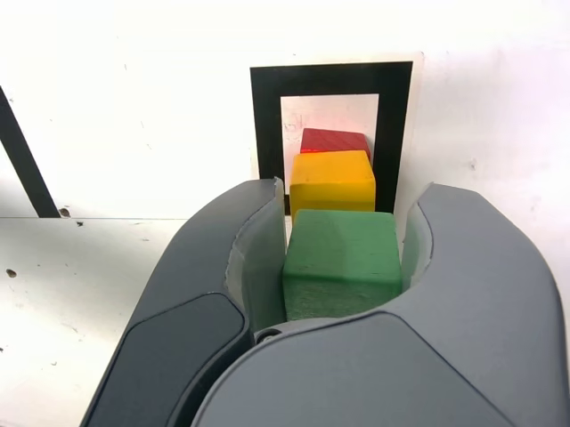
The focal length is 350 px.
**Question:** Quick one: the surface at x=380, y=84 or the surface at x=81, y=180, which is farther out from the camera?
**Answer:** The surface at x=81, y=180

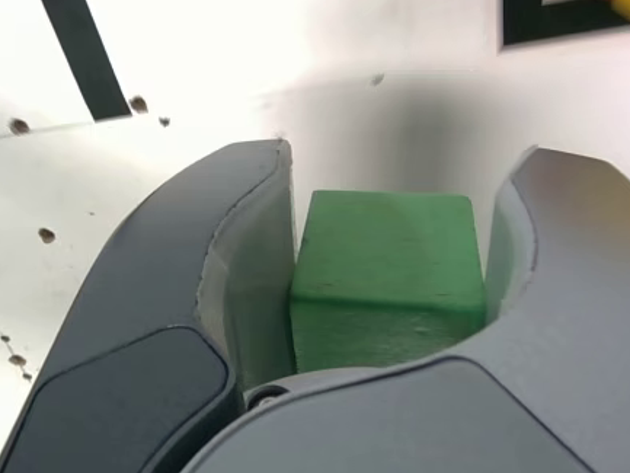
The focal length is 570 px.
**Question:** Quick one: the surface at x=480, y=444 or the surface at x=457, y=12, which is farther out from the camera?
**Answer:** The surface at x=457, y=12

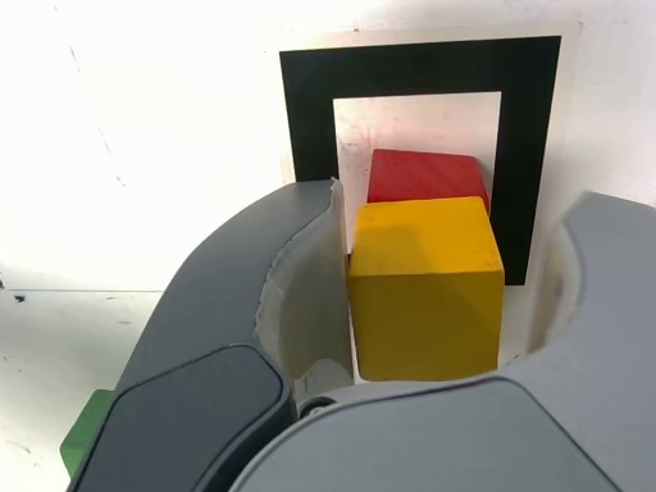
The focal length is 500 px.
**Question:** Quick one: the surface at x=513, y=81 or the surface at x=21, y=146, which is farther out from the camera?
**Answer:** The surface at x=21, y=146

